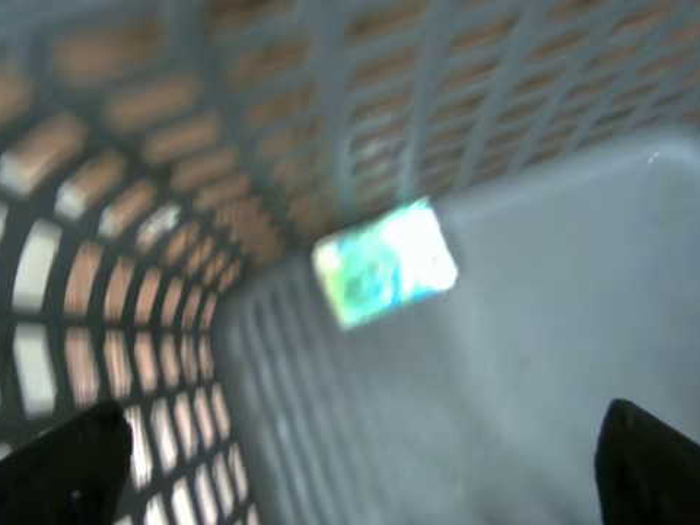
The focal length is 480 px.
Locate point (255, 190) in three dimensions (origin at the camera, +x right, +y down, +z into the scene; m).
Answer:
(-0.042, -0.032, 0.211)

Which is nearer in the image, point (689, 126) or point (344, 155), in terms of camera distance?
point (344, 155)

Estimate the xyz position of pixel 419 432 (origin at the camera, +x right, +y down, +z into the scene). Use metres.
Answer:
(0.043, 0.105, 0.293)

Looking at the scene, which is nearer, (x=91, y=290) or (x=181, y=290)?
(x=91, y=290)

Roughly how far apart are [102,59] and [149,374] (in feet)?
0.47

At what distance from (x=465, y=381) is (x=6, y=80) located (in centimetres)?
27.0

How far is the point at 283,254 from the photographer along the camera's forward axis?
11.75 inches

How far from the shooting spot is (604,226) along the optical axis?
0.31 metres

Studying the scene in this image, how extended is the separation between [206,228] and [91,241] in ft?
0.20

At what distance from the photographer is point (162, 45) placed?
0.392 ft

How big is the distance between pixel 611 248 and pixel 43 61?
0.32 m

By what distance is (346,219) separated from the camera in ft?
0.92

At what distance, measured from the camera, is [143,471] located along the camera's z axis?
0.18 meters

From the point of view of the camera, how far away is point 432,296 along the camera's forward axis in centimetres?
30.7

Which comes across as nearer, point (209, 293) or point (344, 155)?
point (344, 155)

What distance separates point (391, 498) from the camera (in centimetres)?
28.6

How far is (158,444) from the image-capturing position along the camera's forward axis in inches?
7.87

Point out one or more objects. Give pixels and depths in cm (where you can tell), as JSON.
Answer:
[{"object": "small shiny green packet", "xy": [384, 260], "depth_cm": 28.3}, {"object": "grey mesh basket", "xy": [43, 263]}]
